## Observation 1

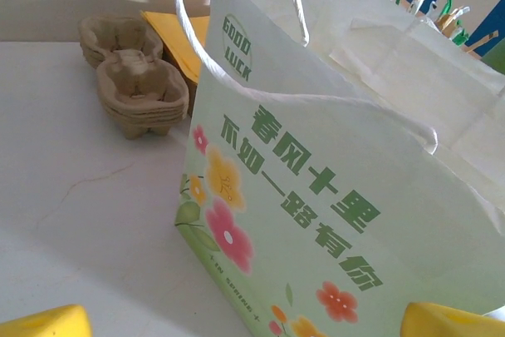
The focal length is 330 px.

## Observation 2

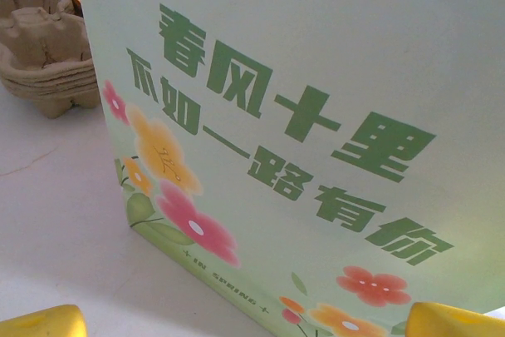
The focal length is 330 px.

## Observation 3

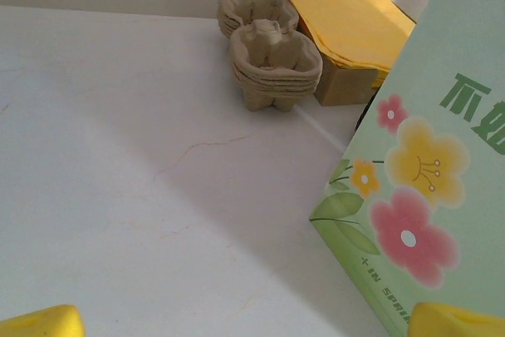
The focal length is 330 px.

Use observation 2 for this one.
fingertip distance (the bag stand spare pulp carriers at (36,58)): 0.393 m
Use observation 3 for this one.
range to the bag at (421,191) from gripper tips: 0.156 m
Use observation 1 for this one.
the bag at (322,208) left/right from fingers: 0.042 m right
